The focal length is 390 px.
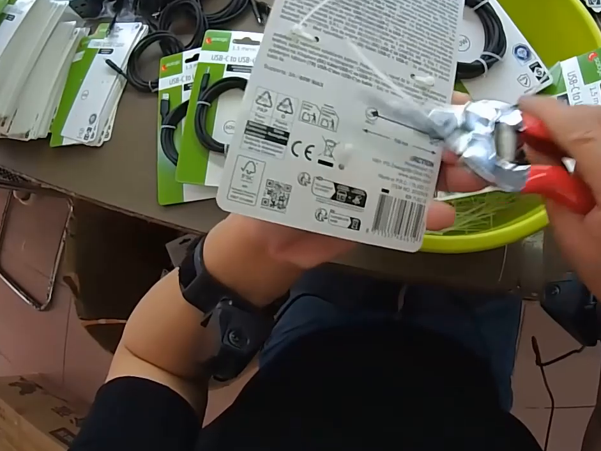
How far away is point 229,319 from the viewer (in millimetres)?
211

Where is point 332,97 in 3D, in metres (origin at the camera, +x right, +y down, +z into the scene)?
(0.014, -0.057, 0.168)

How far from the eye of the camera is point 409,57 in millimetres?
176

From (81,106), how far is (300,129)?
0.429 metres

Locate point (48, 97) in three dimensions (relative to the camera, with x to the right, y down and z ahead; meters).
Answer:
(-0.367, -0.163, 0.456)

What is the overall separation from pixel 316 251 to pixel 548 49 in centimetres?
27.7

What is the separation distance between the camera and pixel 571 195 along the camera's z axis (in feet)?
0.465

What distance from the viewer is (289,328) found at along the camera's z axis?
0.538m

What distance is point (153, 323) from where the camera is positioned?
28.5 centimetres

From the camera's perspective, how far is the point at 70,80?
48.0 centimetres

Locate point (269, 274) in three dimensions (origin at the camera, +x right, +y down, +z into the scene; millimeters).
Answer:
(-18, 29, 225)

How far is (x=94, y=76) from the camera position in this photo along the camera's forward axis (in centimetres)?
45.7

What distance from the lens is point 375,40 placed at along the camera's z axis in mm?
171

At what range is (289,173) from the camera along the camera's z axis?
0.166m

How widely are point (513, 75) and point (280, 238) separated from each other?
20.6 centimetres
